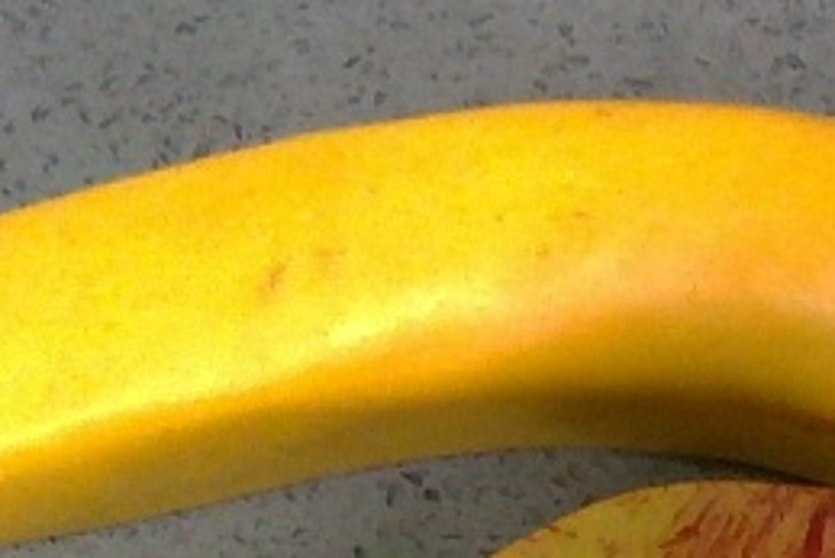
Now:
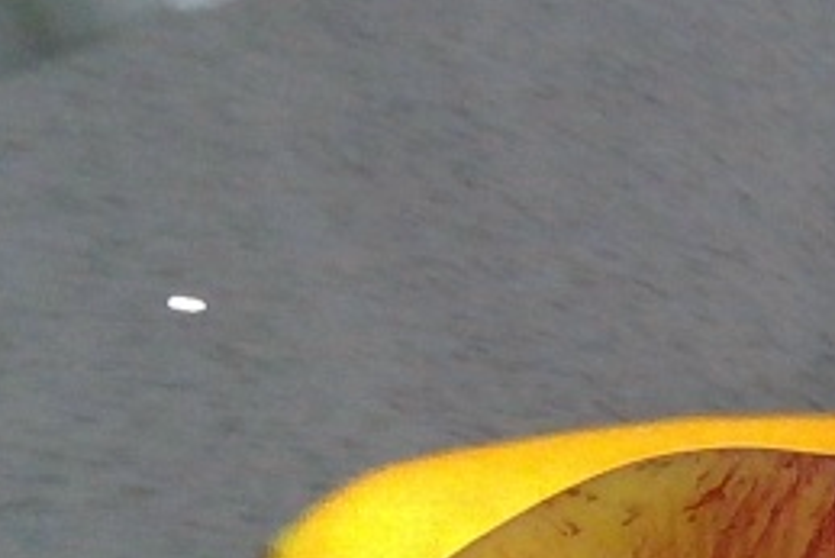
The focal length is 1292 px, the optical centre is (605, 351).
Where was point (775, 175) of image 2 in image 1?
out of view
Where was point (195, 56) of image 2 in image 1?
out of view
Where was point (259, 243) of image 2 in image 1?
out of view
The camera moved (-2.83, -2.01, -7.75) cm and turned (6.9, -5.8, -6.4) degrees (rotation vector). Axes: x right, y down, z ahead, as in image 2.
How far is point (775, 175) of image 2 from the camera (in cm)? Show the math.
Same point in image 1: out of view, so can't triangulate
Depth ≈ 29.5 cm
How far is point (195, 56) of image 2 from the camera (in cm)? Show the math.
Same point in image 1: out of view, so can't triangulate
Depth ≈ 33.7 cm
